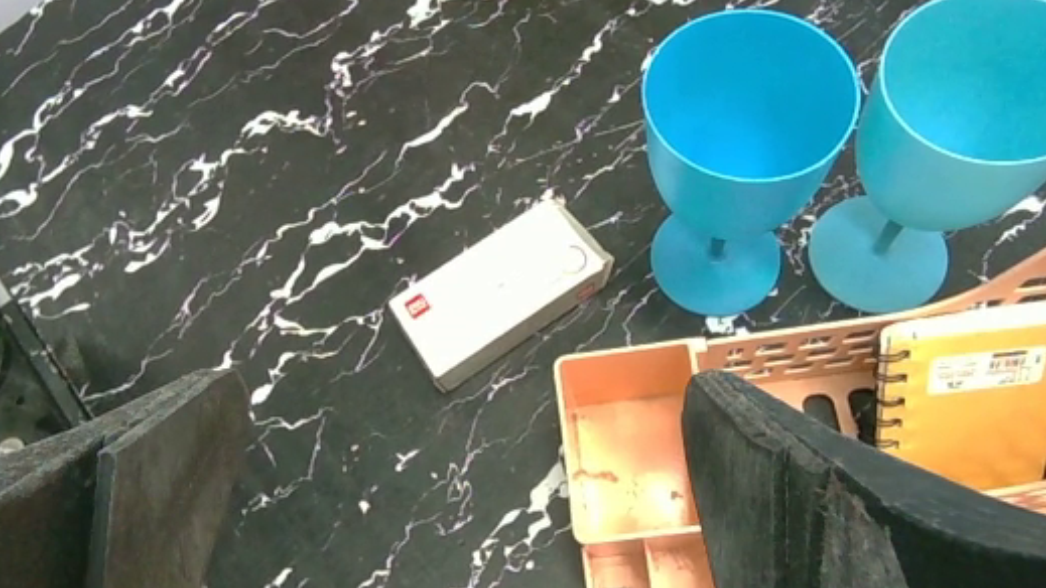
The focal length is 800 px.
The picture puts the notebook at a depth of 35.2 cm.
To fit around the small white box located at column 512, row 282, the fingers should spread 5.8 cm.
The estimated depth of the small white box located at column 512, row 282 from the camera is 44.3 cm.
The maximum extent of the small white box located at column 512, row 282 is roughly 11.8 cm.
